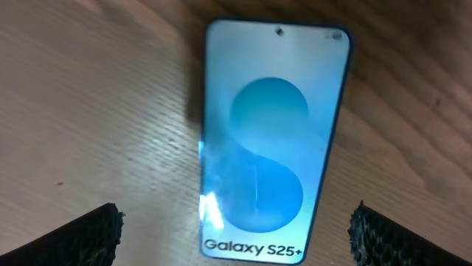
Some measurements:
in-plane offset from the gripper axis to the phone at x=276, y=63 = right: 2 centimetres, up: 5 centimetres
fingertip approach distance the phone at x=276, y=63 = 5 centimetres
